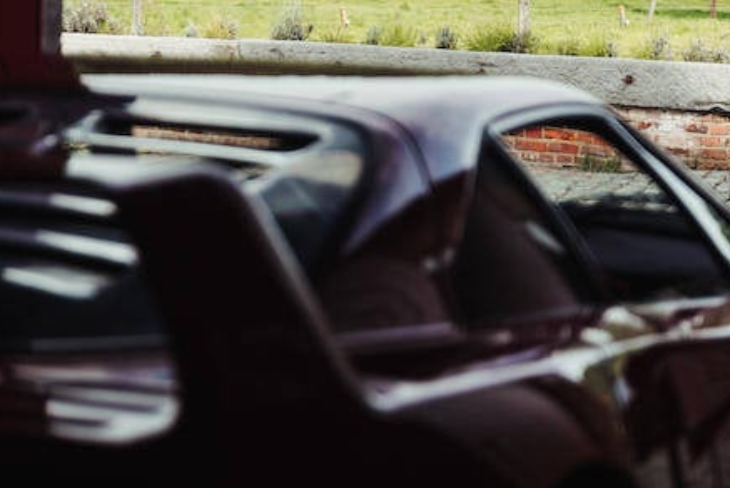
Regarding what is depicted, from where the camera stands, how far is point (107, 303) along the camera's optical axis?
2.73 metres

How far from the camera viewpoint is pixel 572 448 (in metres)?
2.90

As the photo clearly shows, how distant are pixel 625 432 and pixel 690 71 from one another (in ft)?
59.5

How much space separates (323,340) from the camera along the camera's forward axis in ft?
7.69

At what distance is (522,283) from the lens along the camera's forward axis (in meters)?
3.25

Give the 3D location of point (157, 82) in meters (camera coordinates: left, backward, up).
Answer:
(0.36, -3.53, 0.28)

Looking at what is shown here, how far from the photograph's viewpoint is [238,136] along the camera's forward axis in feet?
11.2

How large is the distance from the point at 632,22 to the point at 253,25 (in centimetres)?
959

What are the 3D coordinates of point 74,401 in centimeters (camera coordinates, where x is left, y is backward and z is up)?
(33, -234, -18)

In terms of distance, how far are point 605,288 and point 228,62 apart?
89cm

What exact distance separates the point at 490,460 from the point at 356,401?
0.34 meters

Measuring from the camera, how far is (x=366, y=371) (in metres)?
2.66

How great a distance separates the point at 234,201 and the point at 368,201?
70cm

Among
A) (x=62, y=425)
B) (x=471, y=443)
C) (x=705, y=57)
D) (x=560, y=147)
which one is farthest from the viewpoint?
(x=705, y=57)

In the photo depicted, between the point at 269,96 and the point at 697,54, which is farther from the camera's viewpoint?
the point at 697,54

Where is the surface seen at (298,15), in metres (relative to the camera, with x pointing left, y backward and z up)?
(1.07, -32.75, 3.64)

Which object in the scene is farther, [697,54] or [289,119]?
[697,54]

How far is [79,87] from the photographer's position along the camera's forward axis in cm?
350

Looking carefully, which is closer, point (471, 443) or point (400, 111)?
point (471, 443)

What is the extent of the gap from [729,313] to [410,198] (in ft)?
3.39

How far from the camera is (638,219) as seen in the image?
4198mm

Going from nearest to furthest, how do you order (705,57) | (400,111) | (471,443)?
(471,443)
(400,111)
(705,57)

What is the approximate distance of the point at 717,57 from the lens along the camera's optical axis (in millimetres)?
26319
